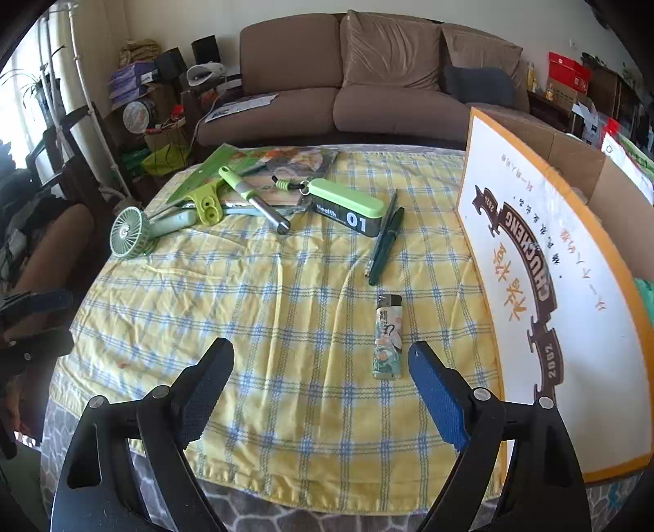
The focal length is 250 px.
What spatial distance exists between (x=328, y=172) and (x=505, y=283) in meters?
0.305

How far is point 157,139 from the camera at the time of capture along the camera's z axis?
0.982m

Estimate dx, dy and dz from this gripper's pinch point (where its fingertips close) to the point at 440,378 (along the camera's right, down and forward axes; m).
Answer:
(0.042, 0.002, -0.052)

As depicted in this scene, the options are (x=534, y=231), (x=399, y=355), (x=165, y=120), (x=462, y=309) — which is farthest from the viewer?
(x=165, y=120)

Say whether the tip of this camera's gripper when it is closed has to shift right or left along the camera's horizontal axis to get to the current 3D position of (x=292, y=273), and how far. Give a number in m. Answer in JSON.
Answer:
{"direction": "left", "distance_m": 0.030}

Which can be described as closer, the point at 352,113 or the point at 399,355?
the point at 399,355

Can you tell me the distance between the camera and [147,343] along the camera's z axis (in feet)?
0.721

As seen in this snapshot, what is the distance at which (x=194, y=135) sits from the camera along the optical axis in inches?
35.82

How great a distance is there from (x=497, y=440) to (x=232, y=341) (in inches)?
8.44

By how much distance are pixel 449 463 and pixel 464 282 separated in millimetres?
177

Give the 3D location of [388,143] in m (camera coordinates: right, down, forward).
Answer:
(0.262, -0.491, 0.854)

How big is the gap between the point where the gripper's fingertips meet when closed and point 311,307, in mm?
103

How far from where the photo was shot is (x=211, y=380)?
8.1 centimetres

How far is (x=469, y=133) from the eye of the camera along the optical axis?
22.3 centimetres

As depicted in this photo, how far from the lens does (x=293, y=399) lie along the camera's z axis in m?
0.177

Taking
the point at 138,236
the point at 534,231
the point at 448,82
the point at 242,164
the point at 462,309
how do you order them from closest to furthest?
1. the point at 534,231
2. the point at 462,309
3. the point at 138,236
4. the point at 242,164
5. the point at 448,82

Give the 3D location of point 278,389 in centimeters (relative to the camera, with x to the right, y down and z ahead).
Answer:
(-3.4, 9.4, 18.3)

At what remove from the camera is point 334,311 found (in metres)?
0.228

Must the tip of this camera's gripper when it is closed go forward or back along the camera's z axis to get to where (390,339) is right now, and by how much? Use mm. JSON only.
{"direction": "forward", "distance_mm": 67}

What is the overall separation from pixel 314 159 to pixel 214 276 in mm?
263

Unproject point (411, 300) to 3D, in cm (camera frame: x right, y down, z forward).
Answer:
(8.7, 2.7, 23.0)

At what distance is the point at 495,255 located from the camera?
194 millimetres

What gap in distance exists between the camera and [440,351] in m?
0.191

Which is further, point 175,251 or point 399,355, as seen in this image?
point 175,251

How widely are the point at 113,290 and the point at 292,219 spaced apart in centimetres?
28.8

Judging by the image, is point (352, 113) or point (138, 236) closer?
point (138, 236)

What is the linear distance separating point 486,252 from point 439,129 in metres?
0.816
